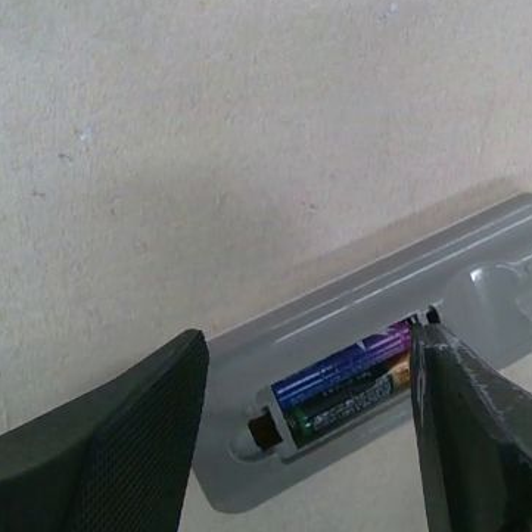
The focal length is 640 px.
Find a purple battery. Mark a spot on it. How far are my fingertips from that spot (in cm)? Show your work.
Where the fingertips would meet: pixel (316, 337), depth ≈ 14.8 cm
Purple battery: pixel (380, 345), depth ≈ 17.7 cm
Forward = object depth - fingertip depth = 17.7 - 14.8 = 2.9 cm
Right of the fingertips ≈ 1.6 cm
Down from the fingertips ≈ 0.7 cm
Distance = sqrt(forward^2 + right^2 + down^2) = sqrt(2.9^2 + 1.6^2 + 0.7^2) = 3.4 cm
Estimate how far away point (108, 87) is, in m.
0.16
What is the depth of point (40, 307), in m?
0.16
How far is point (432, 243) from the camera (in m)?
0.19
